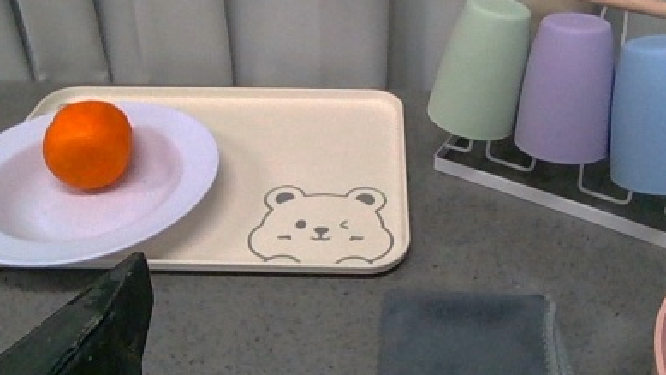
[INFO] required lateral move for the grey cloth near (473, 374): right
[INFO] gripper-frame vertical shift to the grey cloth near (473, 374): down: 29.1 centimetres
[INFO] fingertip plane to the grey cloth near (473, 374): 21.9 centimetres
